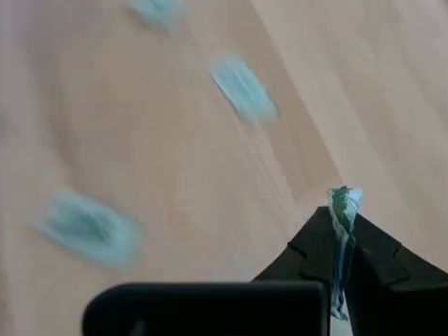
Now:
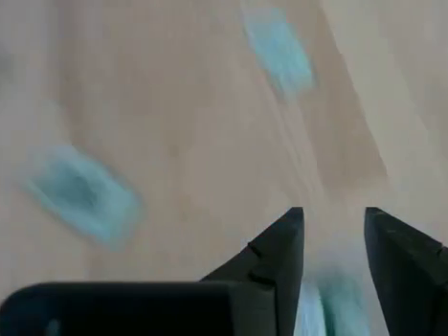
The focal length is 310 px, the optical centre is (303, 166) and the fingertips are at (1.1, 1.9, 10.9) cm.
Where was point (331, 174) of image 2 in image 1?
[297, 185]
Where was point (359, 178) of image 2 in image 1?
[320, 185]
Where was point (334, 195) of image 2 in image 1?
[302, 202]
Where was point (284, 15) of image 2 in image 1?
[241, 53]
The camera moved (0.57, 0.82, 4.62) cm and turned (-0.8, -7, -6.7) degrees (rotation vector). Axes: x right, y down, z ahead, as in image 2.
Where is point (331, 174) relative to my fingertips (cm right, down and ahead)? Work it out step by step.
Same point in image 1: (297, 185)
Lens distortion: small
Corrected for the turn = (297, 185) rotated by (0.8, 7, 6.7) degrees = (333, 182)
Disparity in y = 182 - 174 = 8 px, too small to triangulate
Depth: about 21.0 cm
Right of the camera = (x - centre x) * depth / focal length = (331 - 303) * 21.0 / 310 = 1.9 cm
Down from the camera = (y - centre y) * depth / focal length = (174 - 166) * 21.0 / 310 = 0.5 cm
From the fingertips = (right, down, depth) - fingertips = (1.9, 0.5, 21.0) - (1.1, 1.9, 10.9) = (0.8, -1.4, 10.1) cm
Between the fingers? no
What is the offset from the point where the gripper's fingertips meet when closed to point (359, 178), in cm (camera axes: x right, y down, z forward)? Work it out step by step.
Same point in image 1: (320, 185)
Lens distortion: small
Corrected for the turn = (320, 185) rotated by (0.8, 7, 6.7) degrees = (356, 185)
Disparity in y = 185 - 178 = 7 px, too small to triangulate
Depth: about 21.3 cm
Right of the camera = (x - centre x) * depth / focal length = (359 - 303) * 21.3 / 310 = 3.8 cm
Down from the camera = (y - centre y) * depth / focal length = (178 - 166) * 21.3 / 310 = 0.8 cm
From the fingertips = (right, down, depth) - fingertips = (3.8, 0.8, 21.3) - (1.1, 1.9, 10.9) = (2.7, -1.1, 10.4) cm
Between the fingers? no
